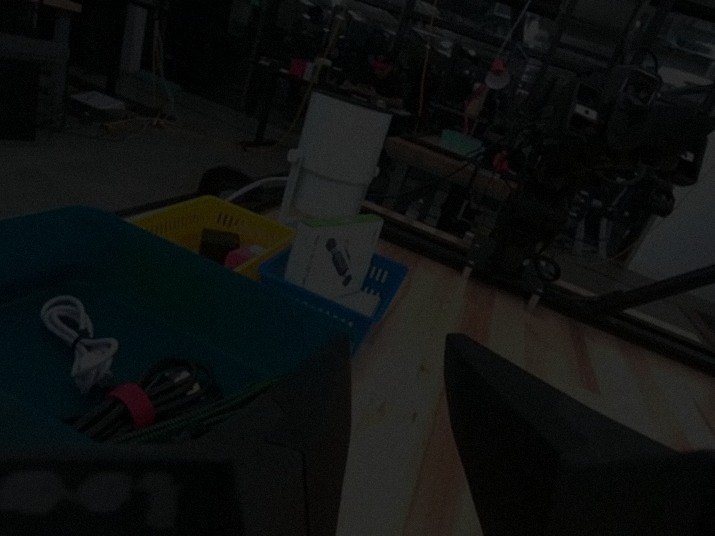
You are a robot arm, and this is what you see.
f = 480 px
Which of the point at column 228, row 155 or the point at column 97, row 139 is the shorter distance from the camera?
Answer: point at column 97, row 139
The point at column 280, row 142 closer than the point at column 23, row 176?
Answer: No
